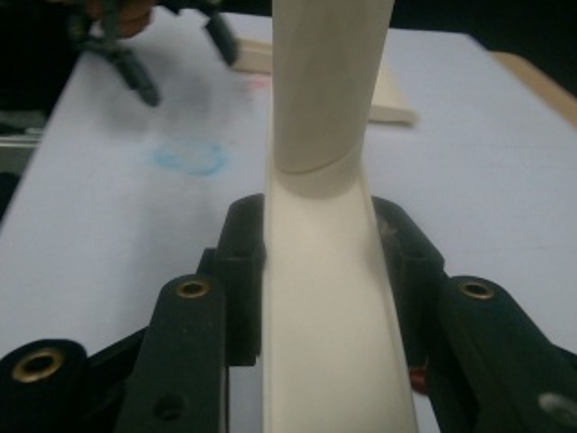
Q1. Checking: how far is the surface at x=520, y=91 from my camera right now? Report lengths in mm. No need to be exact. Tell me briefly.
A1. About 460 mm from the camera.

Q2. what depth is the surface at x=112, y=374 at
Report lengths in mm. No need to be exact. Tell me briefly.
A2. Estimated at 66 mm.

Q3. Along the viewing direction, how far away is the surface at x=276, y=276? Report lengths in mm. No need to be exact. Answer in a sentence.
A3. That's 85 mm.

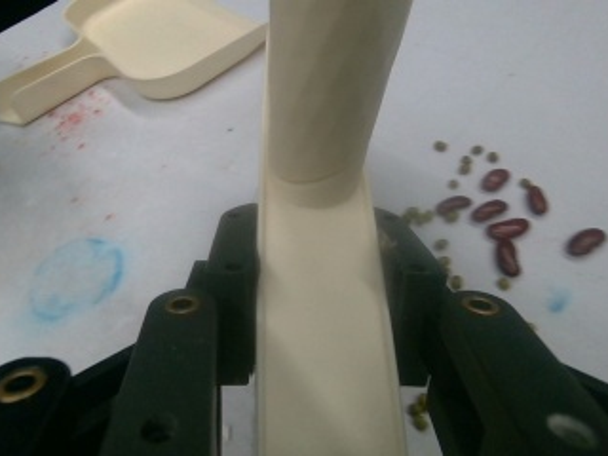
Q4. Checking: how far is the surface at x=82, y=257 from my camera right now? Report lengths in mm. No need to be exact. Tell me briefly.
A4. About 201 mm from the camera.

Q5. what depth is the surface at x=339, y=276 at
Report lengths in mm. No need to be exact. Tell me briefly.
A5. Estimated at 88 mm.

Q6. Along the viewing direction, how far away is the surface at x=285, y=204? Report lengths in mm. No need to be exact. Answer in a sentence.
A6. That's 101 mm.

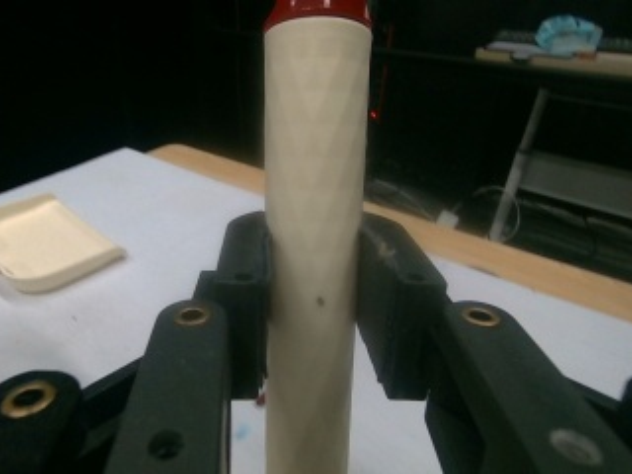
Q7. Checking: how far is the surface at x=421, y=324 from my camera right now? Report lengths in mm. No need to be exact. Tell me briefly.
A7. About 78 mm from the camera.

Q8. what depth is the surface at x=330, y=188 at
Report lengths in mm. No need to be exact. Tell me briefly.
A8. Estimated at 90 mm.

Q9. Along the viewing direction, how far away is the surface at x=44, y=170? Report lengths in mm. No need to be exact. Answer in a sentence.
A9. That's 951 mm.

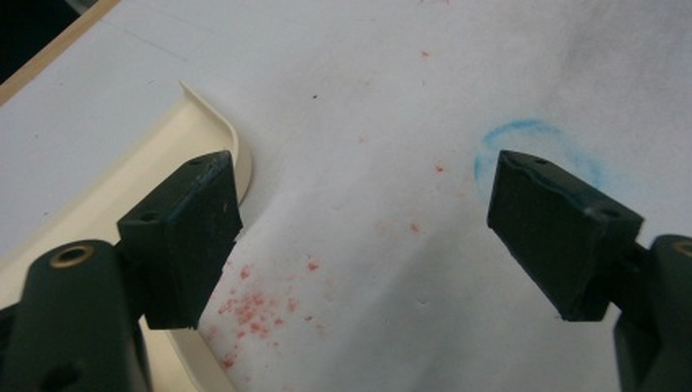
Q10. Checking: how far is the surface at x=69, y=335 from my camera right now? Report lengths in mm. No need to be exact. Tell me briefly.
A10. About 54 mm from the camera.

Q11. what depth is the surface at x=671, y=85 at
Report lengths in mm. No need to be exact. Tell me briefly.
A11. Estimated at 143 mm.

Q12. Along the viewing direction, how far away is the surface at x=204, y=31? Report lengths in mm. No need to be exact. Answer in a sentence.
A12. That's 266 mm.

